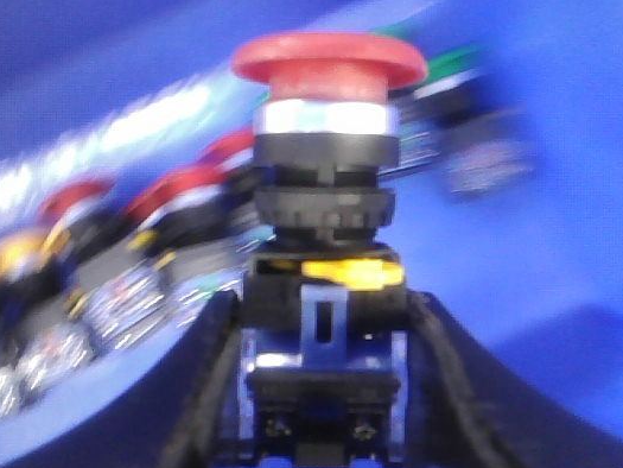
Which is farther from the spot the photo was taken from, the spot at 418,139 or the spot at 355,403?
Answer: The spot at 418,139.
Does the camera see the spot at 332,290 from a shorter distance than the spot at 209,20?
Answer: Yes.
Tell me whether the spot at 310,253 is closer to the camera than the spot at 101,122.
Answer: Yes.
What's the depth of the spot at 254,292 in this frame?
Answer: About 10.7 centimeters.
